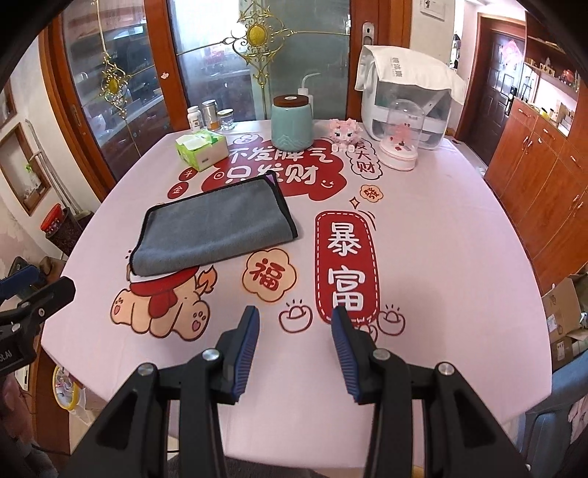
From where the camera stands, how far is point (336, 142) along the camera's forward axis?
54.1 cm

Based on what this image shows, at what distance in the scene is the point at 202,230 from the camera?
0.380 metres

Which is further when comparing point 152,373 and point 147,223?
point 147,223

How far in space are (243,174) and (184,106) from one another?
51.3 centimetres

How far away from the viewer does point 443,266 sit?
0.327 meters

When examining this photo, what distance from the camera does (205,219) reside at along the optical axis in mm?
397

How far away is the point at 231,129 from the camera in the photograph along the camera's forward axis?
671mm

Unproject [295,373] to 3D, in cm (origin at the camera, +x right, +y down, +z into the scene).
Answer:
(0.0, 14.8, 25.0)

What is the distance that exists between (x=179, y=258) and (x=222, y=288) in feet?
0.304

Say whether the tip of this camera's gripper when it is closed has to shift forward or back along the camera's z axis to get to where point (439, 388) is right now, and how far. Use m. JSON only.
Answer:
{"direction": "back", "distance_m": 0.073}

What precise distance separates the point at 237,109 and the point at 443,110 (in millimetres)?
710

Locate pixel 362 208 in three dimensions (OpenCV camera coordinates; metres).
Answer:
(0.130, -0.085, 0.410)

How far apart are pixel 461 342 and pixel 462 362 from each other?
0.033 metres

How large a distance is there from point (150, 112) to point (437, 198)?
2.052 metres

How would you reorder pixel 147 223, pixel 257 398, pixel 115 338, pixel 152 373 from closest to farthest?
pixel 152 373 < pixel 257 398 < pixel 115 338 < pixel 147 223

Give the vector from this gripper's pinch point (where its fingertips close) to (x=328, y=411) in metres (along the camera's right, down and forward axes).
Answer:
(0.039, 0.153, 0.089)

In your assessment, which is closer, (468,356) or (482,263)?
(468,356)

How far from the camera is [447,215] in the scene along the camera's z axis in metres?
0.398

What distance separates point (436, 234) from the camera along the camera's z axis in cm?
36.9

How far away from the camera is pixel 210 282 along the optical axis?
0.327 metres

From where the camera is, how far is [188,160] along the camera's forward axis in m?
0.513

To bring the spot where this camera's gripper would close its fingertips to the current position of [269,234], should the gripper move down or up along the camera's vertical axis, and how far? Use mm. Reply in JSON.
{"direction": "up", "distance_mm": 65}

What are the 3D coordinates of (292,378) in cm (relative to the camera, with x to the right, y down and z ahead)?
(-0.3, 15.5, 24.6)

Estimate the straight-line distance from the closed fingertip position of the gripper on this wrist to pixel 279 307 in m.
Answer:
0.179

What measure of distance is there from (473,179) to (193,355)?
0.795 metres

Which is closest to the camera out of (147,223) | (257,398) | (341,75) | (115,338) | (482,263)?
(257,398)

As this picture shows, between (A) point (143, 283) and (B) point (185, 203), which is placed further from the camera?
(B) point (185, 203)
